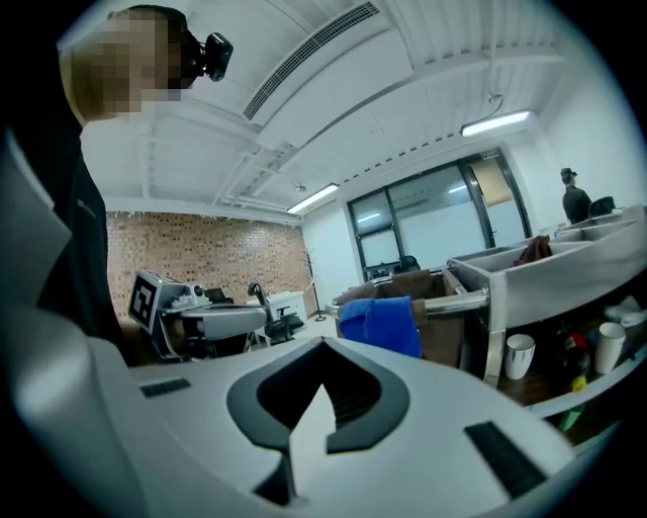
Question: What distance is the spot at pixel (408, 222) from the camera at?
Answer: 293.1 centimetres

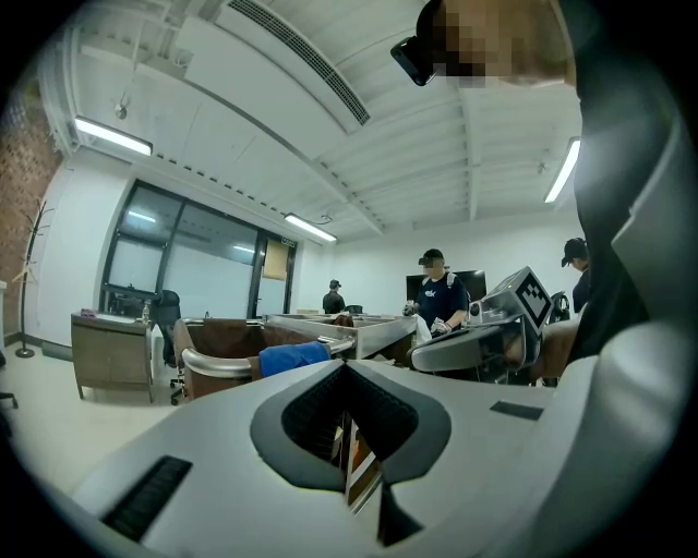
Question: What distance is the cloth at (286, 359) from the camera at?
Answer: 20.4 centimetres

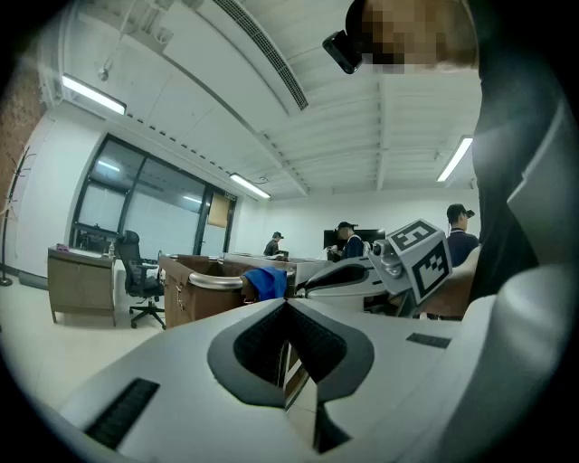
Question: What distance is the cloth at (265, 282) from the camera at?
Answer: 28.0 centimetres

